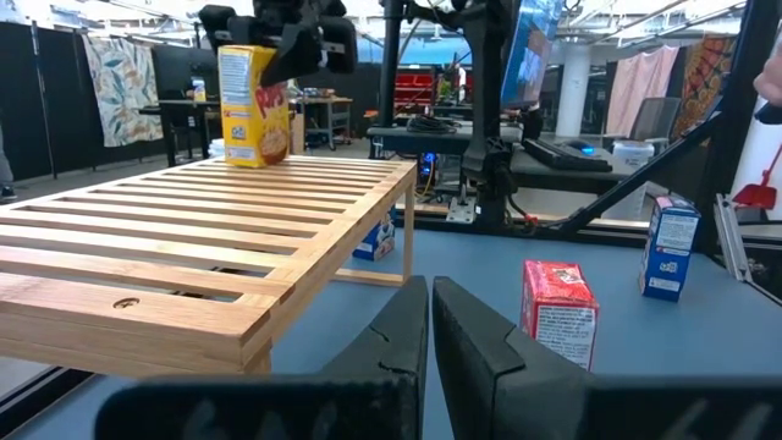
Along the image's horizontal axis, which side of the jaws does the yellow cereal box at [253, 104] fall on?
left
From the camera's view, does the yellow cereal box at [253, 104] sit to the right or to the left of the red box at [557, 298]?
left
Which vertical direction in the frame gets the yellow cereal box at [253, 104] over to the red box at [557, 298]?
down
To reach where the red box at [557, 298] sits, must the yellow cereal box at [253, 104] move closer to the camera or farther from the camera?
closer
